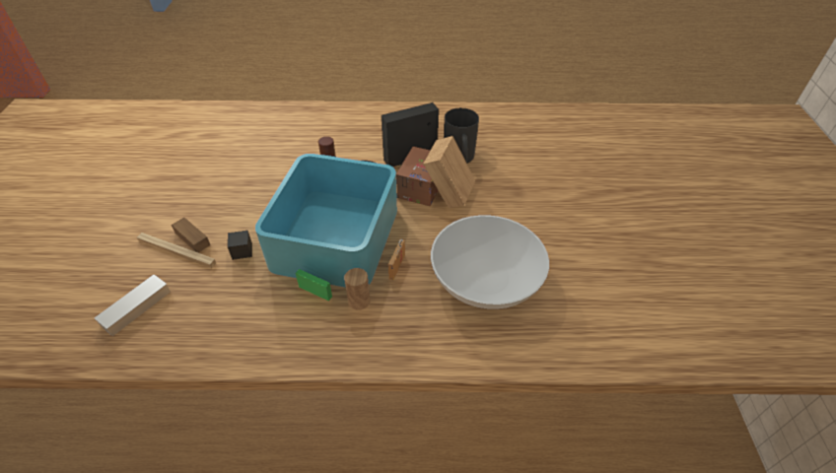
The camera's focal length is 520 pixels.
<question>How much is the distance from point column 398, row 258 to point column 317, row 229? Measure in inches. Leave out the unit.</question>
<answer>6.9</answer>
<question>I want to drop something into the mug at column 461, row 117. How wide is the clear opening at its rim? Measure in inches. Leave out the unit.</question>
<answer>2.7</answer>
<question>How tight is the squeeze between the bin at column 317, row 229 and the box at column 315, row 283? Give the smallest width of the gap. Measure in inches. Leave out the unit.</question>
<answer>0.3</answer>
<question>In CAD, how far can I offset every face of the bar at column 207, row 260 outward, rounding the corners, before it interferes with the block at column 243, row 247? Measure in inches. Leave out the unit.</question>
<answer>1.0</answer>
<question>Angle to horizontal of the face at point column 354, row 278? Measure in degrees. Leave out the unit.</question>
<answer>0</answer>
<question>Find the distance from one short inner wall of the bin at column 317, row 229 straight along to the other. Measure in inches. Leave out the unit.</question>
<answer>7.9</answer>
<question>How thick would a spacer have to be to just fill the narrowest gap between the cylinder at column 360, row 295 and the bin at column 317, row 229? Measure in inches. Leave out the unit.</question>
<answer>0.3</answer>
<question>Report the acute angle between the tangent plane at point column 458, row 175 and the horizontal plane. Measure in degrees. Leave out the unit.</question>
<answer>61</answer>
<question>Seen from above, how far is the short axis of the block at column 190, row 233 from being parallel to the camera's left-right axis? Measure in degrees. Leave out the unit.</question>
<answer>49</answer>
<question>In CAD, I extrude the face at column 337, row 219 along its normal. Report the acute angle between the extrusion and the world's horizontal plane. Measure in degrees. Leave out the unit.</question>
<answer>90</answer>
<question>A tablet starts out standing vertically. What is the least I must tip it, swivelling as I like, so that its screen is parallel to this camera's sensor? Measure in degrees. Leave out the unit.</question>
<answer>47</answer>
